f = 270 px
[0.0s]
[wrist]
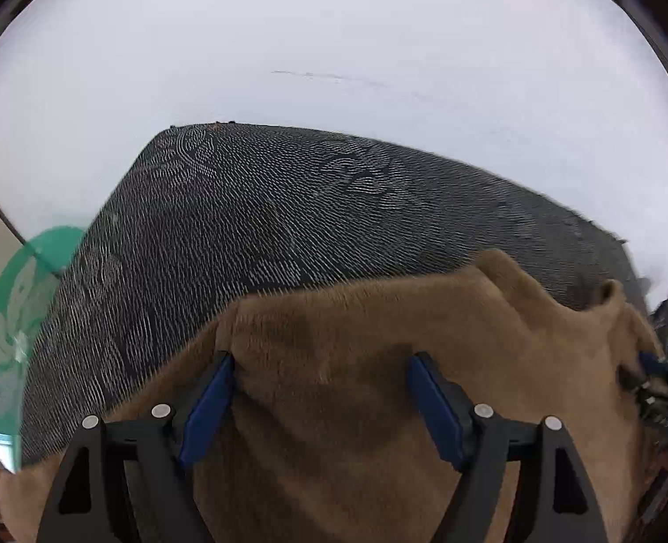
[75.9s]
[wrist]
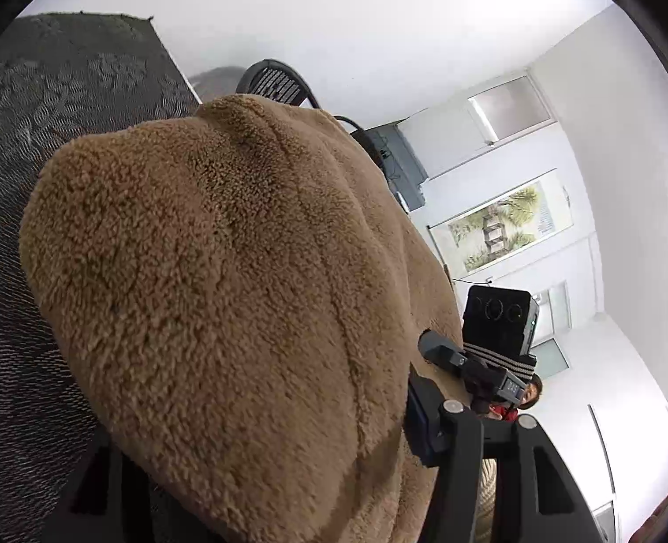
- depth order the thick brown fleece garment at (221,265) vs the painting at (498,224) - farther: painting
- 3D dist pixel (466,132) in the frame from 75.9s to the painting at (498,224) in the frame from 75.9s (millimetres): 1166
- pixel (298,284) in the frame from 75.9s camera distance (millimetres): 68
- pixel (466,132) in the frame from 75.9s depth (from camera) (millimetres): 2596
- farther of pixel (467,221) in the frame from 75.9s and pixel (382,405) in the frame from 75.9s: pixel (467,221) in the frame from 75.9s
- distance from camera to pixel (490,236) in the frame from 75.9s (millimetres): 2949
